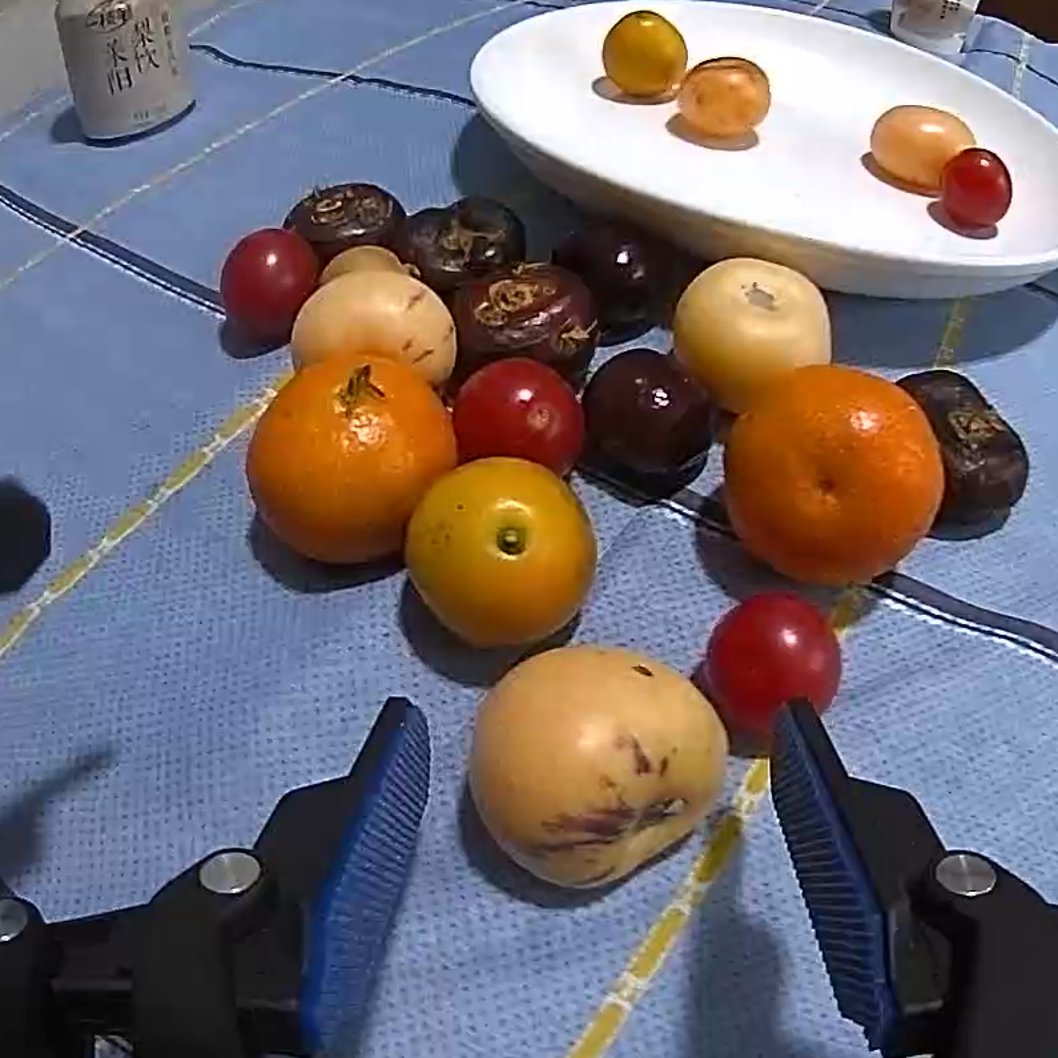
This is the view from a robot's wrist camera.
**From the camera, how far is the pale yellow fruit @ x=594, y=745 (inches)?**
5

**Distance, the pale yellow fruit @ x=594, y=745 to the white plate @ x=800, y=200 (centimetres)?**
23

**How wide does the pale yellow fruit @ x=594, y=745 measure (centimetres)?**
4

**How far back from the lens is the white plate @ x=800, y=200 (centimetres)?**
28

